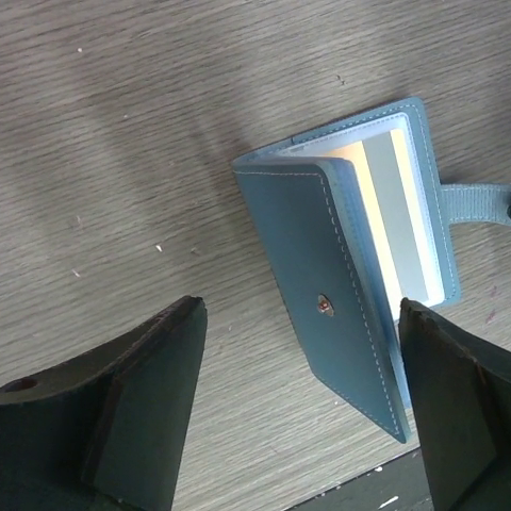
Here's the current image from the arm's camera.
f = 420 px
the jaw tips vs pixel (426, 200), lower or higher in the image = lower
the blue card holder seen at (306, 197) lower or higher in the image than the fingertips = higher
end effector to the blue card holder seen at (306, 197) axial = 0.013 m
